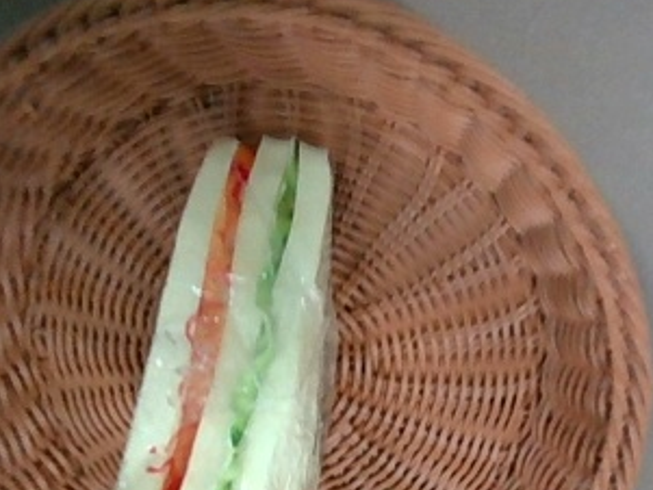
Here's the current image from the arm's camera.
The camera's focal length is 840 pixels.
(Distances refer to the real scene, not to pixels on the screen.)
| spatial distance the spot at pixel (x=196, y=94) to the spot at pixel (x=450, y=142) | 10cm |
| the spot at pixel (x=447, y=458) depth estimate | 35cm |
| farther object (the spot at pixel (x=72, y=456) | the spot at pixel (x=228, y=74)) | The spot at pixel (x=72, y=456) |
| depth reading for the spot at pixel (x=450, y=142) | 31cm |
| the spot at pixel (x=313, y=426) depth | 29cm |
